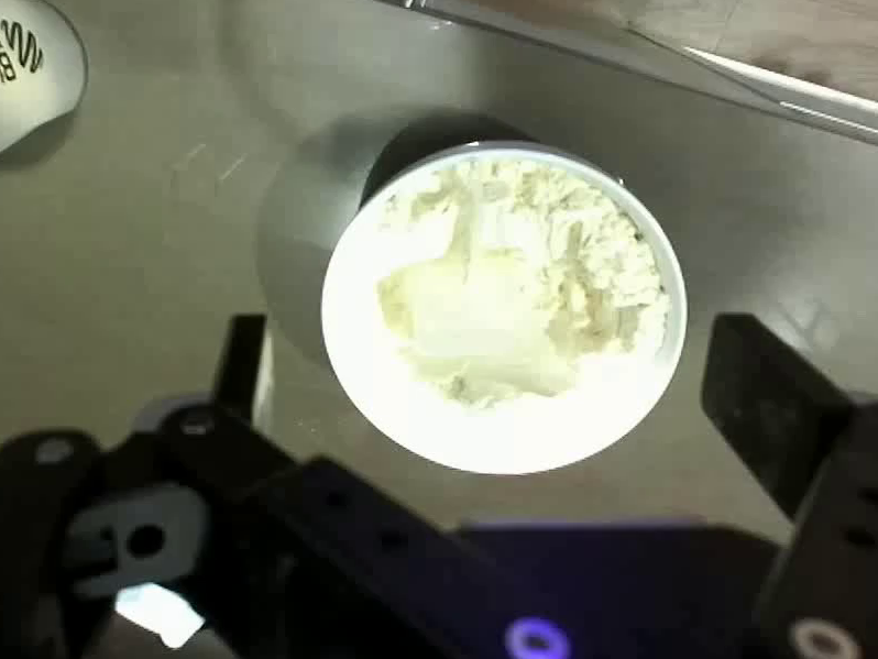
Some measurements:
Q1. Grasp planning: width of the powder? No need to be exact.
A1. 121 mm

Q2. Let me know the depth of the powder. No need to be exact.
A2. 368 mm

